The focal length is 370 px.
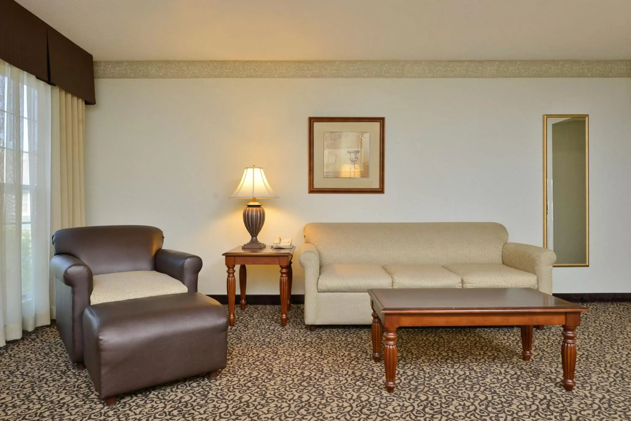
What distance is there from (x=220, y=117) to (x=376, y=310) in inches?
112

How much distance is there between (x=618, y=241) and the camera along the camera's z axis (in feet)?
13.6

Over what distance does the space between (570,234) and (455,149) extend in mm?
1593

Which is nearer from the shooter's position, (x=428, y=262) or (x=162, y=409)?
(x=162, y=409)

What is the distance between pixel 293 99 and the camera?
13.5 feet

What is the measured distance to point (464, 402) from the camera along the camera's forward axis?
2.00 metres

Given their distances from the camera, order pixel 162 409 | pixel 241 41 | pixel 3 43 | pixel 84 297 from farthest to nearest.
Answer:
1. pixel 241 41
2. pixel 3 43
3. pixel 84 297
4. pixel 162 409

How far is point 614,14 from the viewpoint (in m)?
3.05

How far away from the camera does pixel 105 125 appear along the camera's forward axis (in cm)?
408

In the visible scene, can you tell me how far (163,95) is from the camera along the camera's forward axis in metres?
4.10

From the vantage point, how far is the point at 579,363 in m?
2.49

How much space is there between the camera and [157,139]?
13.5 ft

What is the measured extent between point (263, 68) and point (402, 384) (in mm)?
3391

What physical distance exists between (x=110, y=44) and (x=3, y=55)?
1026 millimetres

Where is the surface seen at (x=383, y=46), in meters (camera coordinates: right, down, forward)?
(0.68, -1.63, 3.68)

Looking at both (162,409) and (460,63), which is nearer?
(162,409)

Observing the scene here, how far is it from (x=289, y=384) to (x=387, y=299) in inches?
30.5

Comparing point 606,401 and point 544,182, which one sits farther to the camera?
point 544,182

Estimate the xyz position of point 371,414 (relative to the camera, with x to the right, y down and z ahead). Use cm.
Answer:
(29, 104, 188)

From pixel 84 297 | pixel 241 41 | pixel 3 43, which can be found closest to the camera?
pixel 84 297

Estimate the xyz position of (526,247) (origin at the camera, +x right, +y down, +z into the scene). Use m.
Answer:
(1.95, 0.34, 3.42)

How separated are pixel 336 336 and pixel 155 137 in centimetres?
288

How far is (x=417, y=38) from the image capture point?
3.50 m
